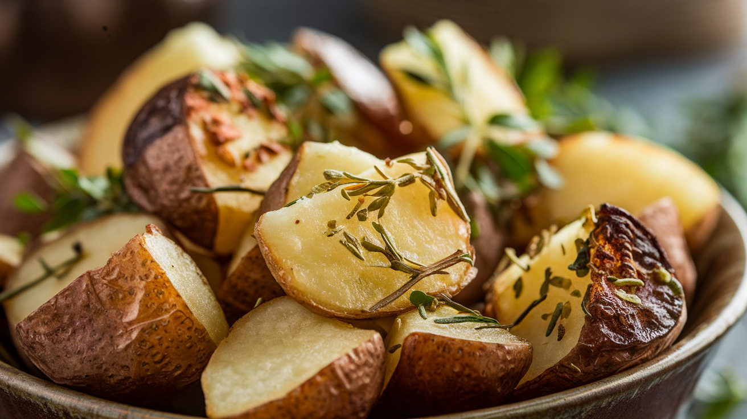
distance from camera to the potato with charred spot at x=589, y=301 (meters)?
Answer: 0.230
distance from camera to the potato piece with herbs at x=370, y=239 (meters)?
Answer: 0.226
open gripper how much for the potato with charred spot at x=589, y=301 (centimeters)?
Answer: 4.6
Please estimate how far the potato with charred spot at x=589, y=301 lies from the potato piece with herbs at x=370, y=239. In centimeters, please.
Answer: 4.8
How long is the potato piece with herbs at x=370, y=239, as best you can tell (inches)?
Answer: 1.7
